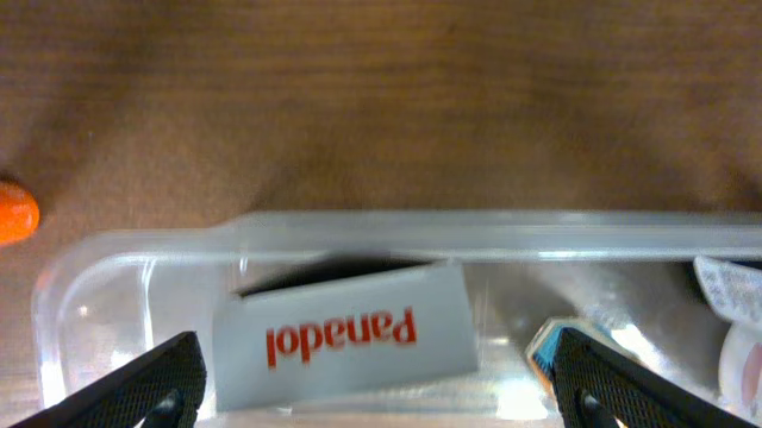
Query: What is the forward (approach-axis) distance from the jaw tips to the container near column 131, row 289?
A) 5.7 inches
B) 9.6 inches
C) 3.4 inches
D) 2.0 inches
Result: C)
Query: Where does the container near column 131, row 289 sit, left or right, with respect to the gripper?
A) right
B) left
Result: B)
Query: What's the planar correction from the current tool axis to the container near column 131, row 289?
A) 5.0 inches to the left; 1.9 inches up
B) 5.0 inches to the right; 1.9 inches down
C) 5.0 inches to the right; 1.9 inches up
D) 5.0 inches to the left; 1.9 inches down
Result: D)
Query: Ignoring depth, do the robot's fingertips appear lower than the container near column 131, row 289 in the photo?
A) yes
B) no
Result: A)
